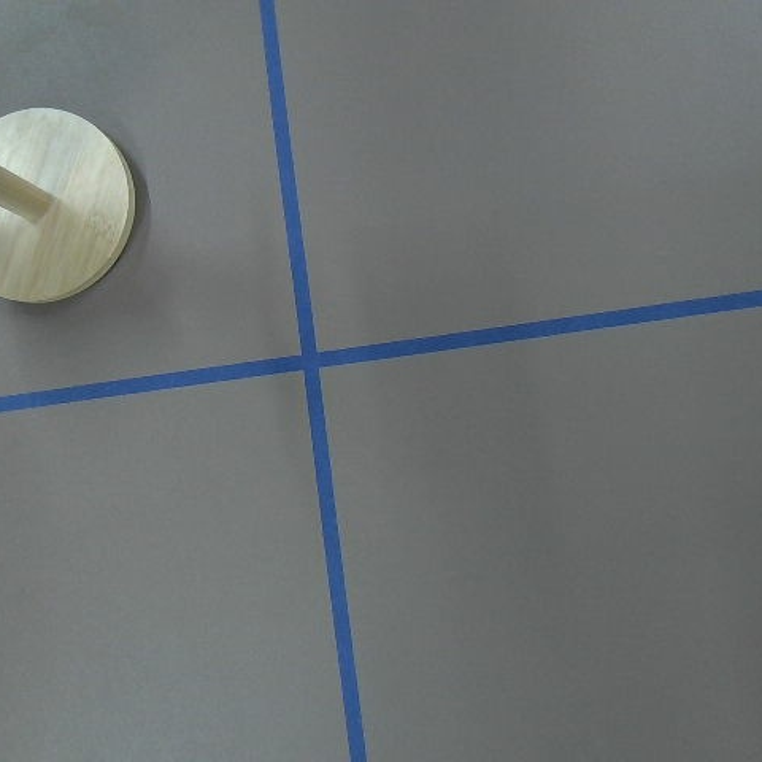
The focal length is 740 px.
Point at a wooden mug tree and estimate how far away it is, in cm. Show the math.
Location: (37, 205)
Edges: (19, 112), (55, 299)
Size in the image = √((55 − 19)² + (299 − 112)²) = 190 px
True size ≈ 12.7 cm
Depth = focal length × true size ÷ size in the image = 740 × 12.7 ÷ 190 = 49.5 cm
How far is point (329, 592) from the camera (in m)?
0.46
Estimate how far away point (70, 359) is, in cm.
48.2
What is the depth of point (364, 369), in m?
0.47
